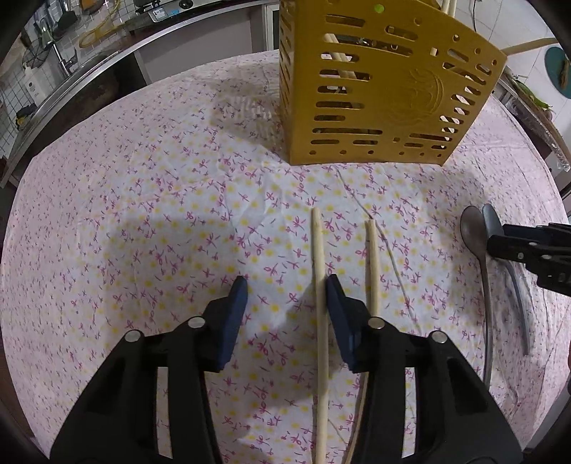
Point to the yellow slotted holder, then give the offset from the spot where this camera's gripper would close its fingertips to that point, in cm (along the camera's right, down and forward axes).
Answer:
(375, 100), offset (5.4, -11.1, -2.3)

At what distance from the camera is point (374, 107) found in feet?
0.37

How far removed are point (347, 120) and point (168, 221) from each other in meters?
0.13

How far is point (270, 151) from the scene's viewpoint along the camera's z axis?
16.0cm

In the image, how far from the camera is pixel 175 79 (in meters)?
0.21

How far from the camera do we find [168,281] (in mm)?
120

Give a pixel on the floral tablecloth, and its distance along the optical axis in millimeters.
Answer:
[142, 178], 148 millimeters

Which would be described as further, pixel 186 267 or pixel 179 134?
pixel 179 134

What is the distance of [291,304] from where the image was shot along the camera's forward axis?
0.391ft

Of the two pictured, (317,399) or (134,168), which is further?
(134,168)

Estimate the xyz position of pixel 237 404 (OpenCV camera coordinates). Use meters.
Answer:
(-0.027, 0.101, 0.093)

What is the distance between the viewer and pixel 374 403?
40 millimetres

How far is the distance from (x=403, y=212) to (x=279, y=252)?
9.4cm

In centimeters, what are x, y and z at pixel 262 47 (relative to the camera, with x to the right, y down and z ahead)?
(-11.0, -88.6, 81.6)

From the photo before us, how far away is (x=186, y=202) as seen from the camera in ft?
0.46

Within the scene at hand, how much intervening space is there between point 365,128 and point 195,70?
0.25m

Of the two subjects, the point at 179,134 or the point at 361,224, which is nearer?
the point at 361,224

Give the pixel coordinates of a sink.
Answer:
(71, 82)

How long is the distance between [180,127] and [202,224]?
0.10 meters

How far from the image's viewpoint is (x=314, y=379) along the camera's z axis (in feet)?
0.33
